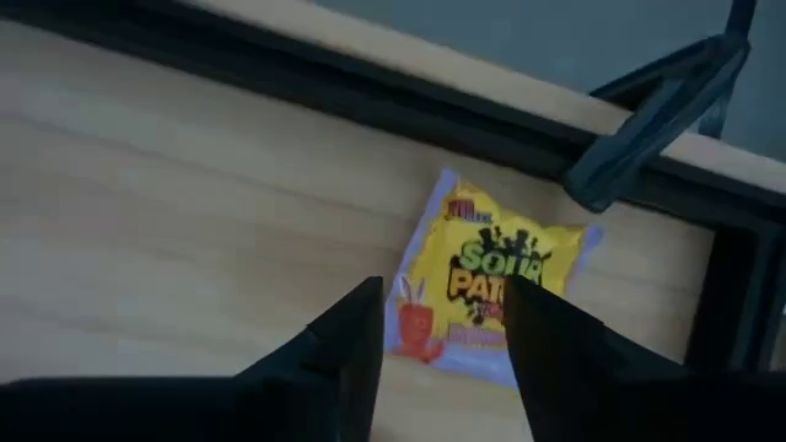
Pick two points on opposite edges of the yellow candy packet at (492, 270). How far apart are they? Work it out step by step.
Actual span ≈ 6.7 cm
Endpoints: (453, 370), (515, 213)
Span in pixels = √((515 - 453)² + (370 - 213)²) = 169 px
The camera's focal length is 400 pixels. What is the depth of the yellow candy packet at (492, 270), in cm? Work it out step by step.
Distance from the camera = focal length · actual span / span in pixels = 400 · 6.7 / 169 = 15.9 cm
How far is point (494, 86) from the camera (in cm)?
16.6
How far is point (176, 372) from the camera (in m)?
0.16
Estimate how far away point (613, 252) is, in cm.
17.7
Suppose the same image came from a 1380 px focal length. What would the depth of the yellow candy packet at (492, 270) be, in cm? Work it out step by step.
Distance from the camera = focal length · actual span / span in pixels = 1380 · 6.7 / 169 = 54.7 cm
